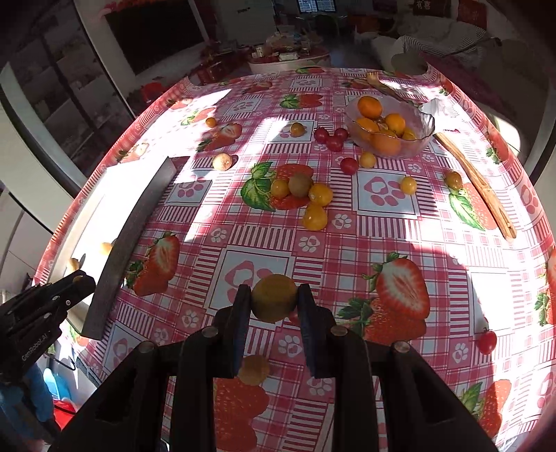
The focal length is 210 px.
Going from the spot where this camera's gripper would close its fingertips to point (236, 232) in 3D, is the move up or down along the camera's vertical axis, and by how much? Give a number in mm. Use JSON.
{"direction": "up", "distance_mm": 41}

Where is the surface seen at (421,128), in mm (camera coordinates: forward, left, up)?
(217, -210, 153)

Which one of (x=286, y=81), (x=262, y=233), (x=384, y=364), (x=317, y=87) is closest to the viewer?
(x=384, y=364)

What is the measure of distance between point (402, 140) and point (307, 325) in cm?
21.5

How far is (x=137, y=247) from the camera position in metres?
0.25

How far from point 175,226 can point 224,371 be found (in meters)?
0.23

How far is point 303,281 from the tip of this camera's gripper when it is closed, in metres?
0.06

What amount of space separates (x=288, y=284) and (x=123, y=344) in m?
0.21

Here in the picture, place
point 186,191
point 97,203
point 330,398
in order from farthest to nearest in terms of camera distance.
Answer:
point 97,203
point 186,191
point 330,398

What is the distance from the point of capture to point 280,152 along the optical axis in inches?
10.94

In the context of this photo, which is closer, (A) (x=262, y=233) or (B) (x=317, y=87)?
(A) (x=262, y=233)

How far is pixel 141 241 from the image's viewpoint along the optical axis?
9.92 inches

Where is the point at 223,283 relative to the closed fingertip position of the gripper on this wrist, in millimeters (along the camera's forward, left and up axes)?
(66, 47, -7)

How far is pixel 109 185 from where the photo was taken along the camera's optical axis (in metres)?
0.36

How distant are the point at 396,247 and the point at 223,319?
165 mm

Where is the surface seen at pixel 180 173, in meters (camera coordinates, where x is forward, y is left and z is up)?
(0.311, 0.148, 0.103)

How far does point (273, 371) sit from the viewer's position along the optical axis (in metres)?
0.15

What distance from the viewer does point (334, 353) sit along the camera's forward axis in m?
0.07

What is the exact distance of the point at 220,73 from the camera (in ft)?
8.01

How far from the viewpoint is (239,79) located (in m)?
0.53

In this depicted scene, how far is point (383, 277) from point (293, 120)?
285 millimetres

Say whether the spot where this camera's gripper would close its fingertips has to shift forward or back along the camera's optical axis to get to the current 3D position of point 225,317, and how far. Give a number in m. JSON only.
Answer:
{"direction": "back", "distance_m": 0.043}

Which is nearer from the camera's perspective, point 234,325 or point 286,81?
point 234,325

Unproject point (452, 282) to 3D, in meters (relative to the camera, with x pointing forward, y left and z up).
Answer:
(0.142, -0.167, -0.041)

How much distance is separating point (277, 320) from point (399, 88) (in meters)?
0.55

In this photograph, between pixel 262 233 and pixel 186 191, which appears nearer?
pixel 262 233

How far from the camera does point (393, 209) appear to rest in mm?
196
